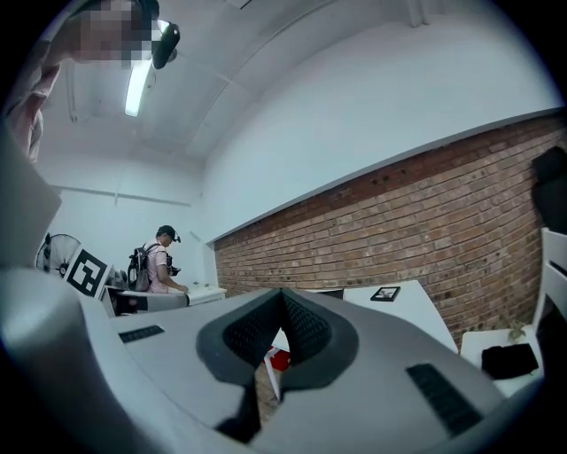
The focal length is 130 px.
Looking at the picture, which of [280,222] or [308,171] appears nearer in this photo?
[308,171]

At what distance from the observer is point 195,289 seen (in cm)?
138.5

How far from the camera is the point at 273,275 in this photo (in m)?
1.19

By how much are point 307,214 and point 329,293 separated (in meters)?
0.59

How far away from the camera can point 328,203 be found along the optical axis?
0.91m

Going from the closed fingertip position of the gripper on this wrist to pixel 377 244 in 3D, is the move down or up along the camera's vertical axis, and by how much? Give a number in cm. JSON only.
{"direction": "down", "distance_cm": 6.1}

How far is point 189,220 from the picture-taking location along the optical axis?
197.8cm

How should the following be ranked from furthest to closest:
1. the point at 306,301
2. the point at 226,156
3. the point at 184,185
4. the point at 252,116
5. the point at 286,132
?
the point at 184,185
the point at 226,156
the point at 252,116
the point at 286,132
the point at 306,301

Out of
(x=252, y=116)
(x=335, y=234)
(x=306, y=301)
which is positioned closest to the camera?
(x=306, y=301)

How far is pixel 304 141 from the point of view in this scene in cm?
90.6

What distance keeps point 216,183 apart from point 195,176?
0.85m

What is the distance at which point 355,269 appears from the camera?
758 millimetres

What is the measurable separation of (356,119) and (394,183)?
0.47 metres

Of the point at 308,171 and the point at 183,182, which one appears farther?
the point at 183,182

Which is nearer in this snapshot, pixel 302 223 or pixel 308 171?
pixel 308 171

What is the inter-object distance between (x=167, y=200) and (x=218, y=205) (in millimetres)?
1040

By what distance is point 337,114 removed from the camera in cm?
73.7

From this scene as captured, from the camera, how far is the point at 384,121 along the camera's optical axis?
1.818 feet

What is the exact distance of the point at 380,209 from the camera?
0.69 meters

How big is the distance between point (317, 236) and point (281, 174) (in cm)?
55.9

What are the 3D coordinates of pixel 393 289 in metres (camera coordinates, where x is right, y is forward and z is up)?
(0.541, 0.514, -0.320)

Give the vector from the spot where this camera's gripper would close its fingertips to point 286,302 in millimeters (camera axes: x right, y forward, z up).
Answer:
(9, -11, -8)

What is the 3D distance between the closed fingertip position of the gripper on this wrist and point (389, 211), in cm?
83.9

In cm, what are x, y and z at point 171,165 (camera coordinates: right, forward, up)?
(-210.0, 192.8, 110.6)

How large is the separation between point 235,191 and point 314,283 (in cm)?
124.4

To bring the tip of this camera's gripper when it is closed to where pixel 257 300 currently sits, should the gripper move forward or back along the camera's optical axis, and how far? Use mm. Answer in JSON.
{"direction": "back", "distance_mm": 20}

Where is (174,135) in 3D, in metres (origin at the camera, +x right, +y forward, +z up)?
(-1.874, 1.629, 1.523)
